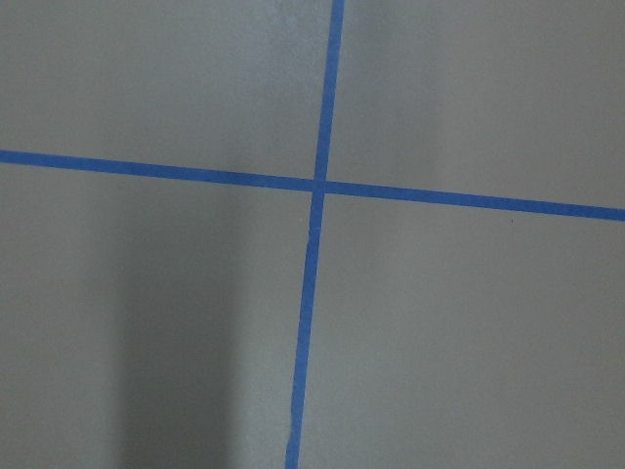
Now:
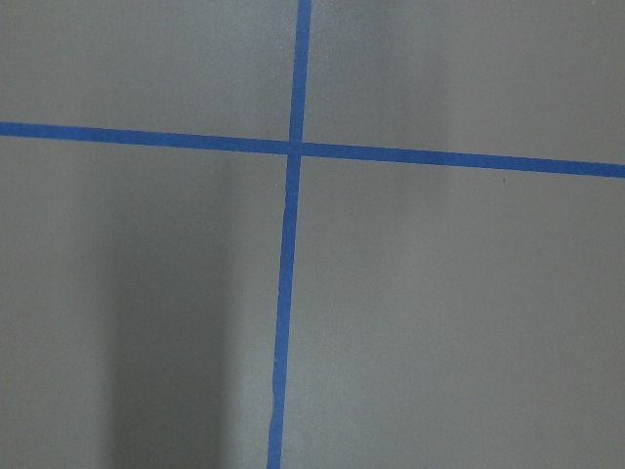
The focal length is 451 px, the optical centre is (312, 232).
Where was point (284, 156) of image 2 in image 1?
[309, 193]
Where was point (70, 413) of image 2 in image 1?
[100, 428]
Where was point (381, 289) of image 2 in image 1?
[395, 319]
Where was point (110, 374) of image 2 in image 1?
[139, 392]
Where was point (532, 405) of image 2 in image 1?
[534, 432]
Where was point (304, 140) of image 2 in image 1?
[328, 179]
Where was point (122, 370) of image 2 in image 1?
[150, 389]
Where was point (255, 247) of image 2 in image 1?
[279, 276]
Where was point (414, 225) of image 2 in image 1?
[427, 260]
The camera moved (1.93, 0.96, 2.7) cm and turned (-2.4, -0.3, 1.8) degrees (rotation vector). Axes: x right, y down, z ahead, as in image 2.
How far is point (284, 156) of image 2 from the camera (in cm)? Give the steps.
In image 1: (309, 193)
Lens distortion: small
With the camera's turn undone = (309, 193) rotated by (2.4, 0.3, -1.8) degrees = (310, 174)
Shift in x = 310 − 284 = 26 px
Pixels from centre = 310 − 312 = -2 px
Depth = (focal length × move right − pixels from centre × move ahead) / shift = (451 × 1.93 − (-2) × 2.7) / 26 = (870.43 − (-5.4)) / 26 = 875.83 / 26 = 33.7 cm
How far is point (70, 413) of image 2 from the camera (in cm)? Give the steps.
In image 1: (100, 428)
Lens distortion: small
With the camera's turn undone = (100, 428) rotated by (2.4, 0.3, -1.8) degrees = (112, 412)
Shift in x = 112 − 70 = 42 px
Pixels from centre = 112 − 312 = -200 px
Depth = (focal length × move right − pixels from centre × move ahead) / shift = (451 × 1.93 − (-200) × 2.7) / 42 = (870.43 − (-540)) / 42 = 1410.43 / 42 = 33.6 cm
